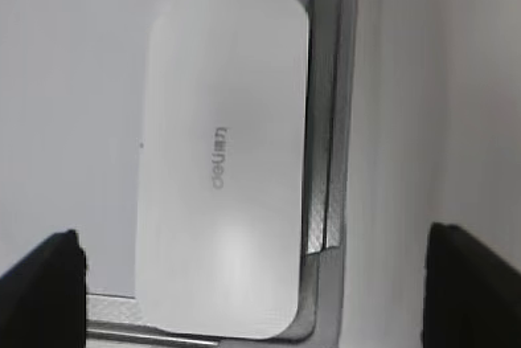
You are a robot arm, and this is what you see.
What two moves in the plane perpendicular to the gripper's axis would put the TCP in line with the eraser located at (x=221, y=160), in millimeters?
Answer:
left: 9, then down: 35
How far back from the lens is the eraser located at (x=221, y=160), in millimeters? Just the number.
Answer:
242
